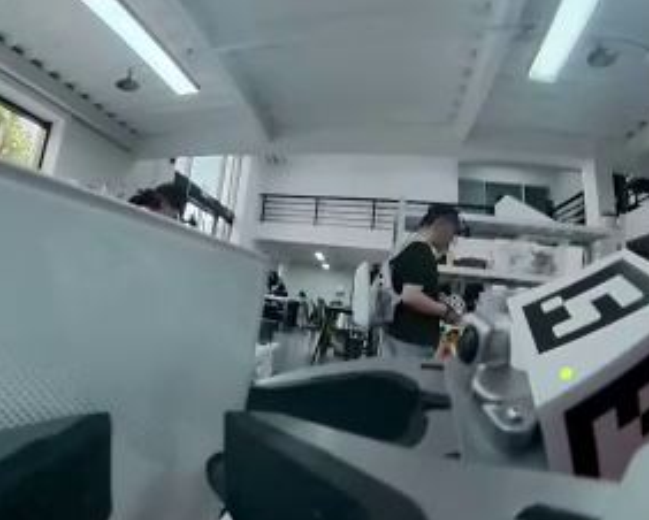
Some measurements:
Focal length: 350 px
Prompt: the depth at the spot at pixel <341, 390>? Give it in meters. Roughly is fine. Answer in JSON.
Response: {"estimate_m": 0.19}

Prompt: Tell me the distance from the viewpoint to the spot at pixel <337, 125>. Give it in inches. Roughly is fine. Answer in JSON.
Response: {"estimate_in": 154}

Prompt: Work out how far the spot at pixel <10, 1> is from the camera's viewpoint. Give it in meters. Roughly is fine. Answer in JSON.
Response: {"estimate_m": 1.43}

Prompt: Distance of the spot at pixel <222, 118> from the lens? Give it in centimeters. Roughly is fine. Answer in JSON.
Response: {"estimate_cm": 376}

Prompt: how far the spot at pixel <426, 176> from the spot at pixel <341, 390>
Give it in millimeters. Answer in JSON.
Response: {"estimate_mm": 5839}

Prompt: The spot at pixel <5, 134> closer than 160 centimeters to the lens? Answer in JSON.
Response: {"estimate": false}

